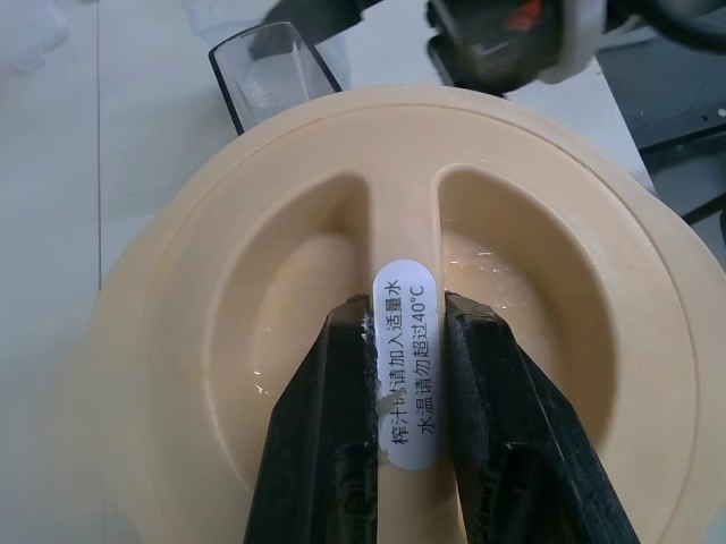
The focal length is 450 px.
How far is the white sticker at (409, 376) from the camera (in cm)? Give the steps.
Real size ≈ 4.1 cm
Edges: (404, 259), (413, 469)
Size in pixels = √((413 − 404)² + (469 − 259)²) = 210 px
Depth = focal length × real size ÷ size in pixels = 450 × 4.1 ÷ 210 = 8.8 cm
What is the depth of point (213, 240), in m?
0.104
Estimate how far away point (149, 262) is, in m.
0.104
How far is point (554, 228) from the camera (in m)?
0.104
